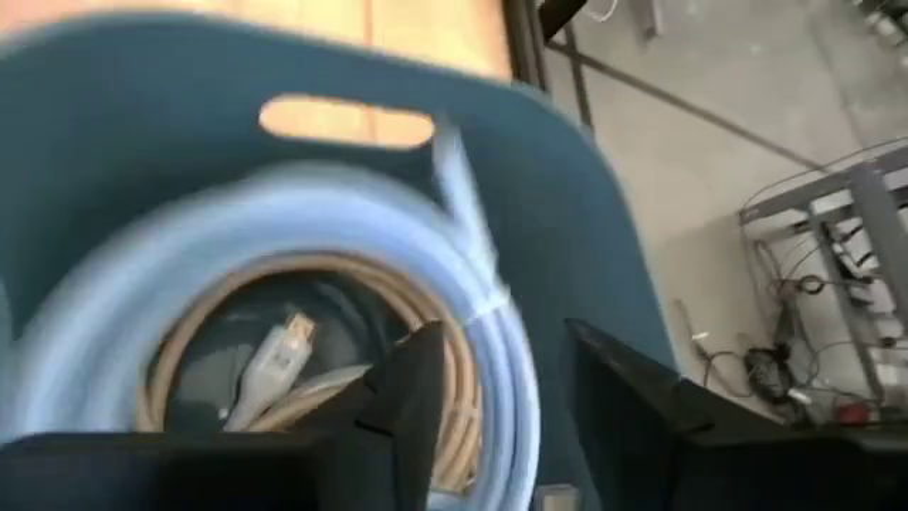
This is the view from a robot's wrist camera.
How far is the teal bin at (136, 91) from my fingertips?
about 11.0 centimeters
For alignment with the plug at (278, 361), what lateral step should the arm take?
left by 8.0 centimeters
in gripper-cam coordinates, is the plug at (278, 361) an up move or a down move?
down
